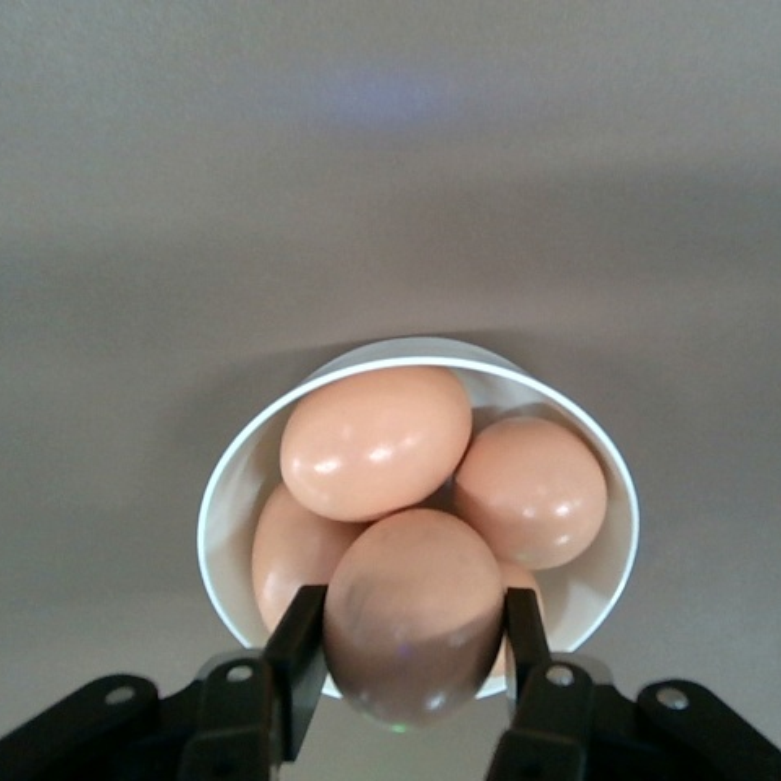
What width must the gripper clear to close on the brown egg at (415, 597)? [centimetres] 4.0
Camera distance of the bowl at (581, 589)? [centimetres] 18.5
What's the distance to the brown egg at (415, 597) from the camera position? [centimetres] 13.9
